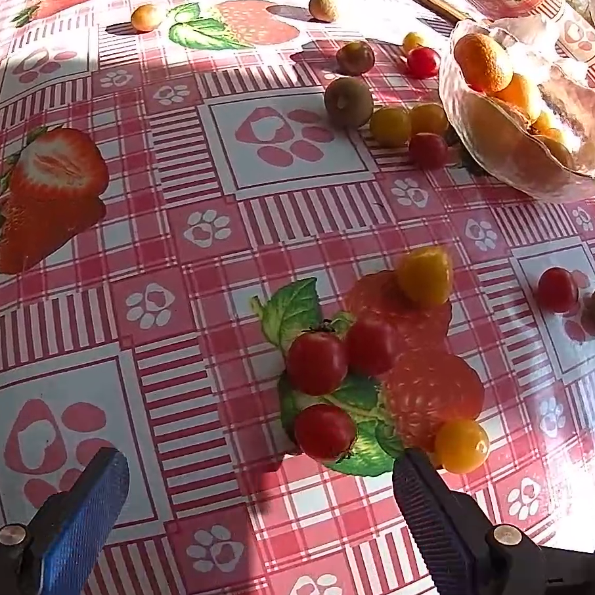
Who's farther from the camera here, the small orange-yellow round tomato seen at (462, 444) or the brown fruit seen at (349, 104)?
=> Probably the brown fruit.
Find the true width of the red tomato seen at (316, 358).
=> I'd estimate 2.1 cm.
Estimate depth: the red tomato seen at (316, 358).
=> That's 13.6 cm.
